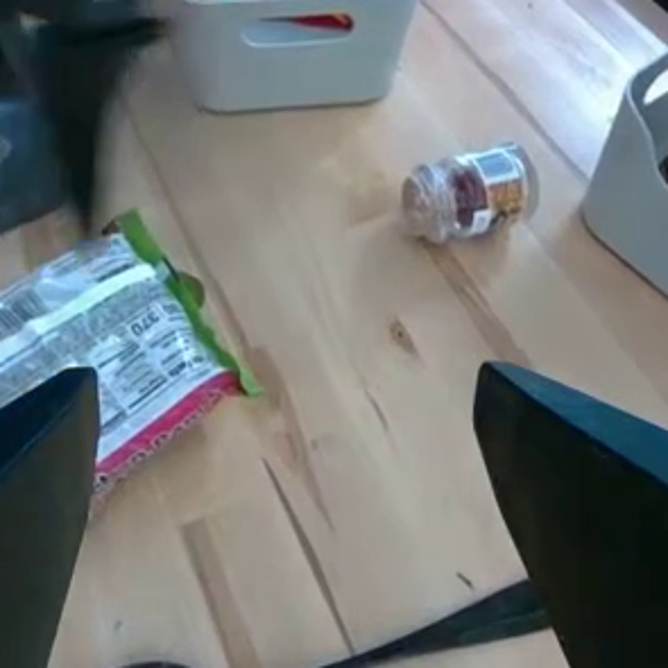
How wide is the small jar seen at 472,193 from the gripper's point of view (centimetres)? A rough figure will do.
4
How far is it from the food packet seen at 98,311 over to the white bin seen at 261,62 (centimetres)? A rough figure will do.
17
How long does the small jar seen at 472,193 measure from end to end (centimetres)? A rough figure will do.
6
